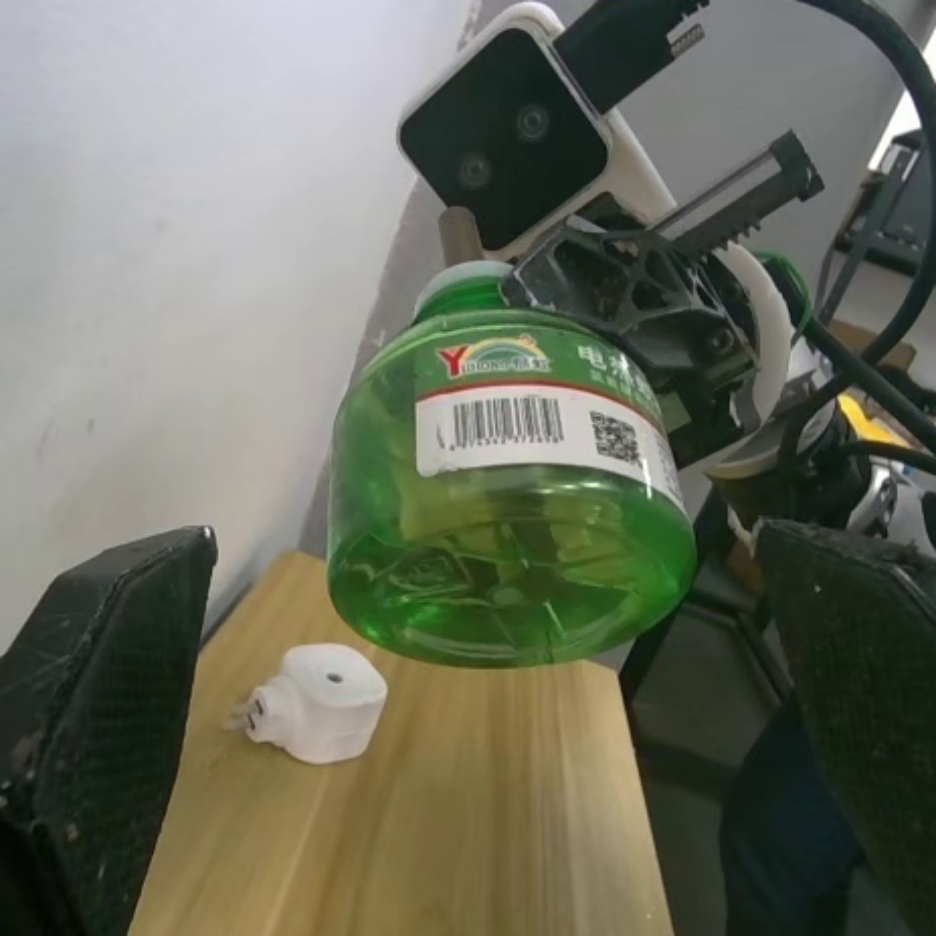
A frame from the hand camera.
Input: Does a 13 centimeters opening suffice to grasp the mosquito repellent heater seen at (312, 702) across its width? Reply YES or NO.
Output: YES
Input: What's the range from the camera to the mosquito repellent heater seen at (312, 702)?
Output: about 16.6 inches
